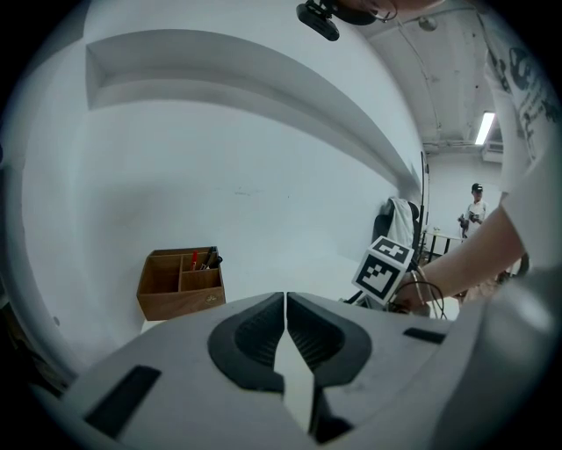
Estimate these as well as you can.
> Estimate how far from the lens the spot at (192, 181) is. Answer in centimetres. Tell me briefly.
The distance from the camera to the spot at (192, 181) is 32.8 cm.
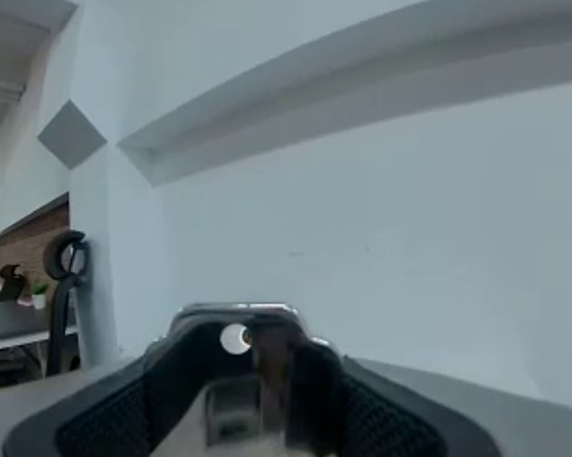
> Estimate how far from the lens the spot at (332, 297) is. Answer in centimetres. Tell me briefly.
The distance from the camera to the spot at (332, 297) is 67.5 cm.
